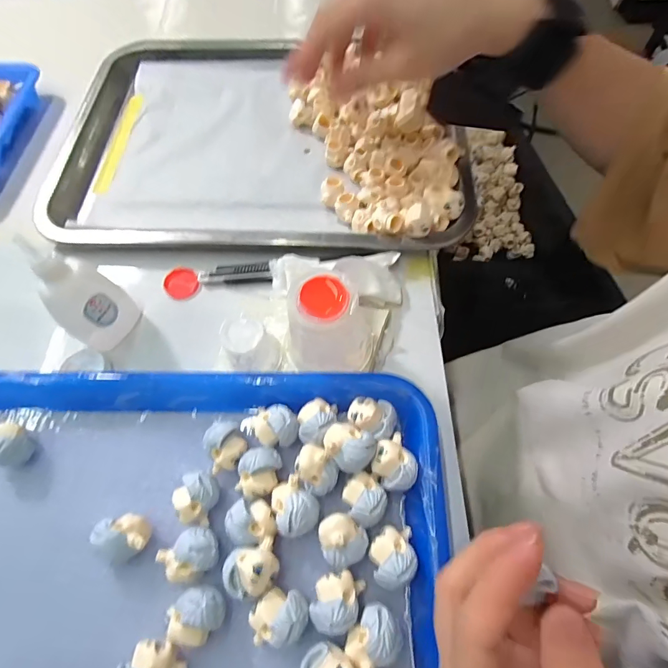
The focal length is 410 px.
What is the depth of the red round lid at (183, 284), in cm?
31.4
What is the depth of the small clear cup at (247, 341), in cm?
26.4
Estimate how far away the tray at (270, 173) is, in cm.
36.3
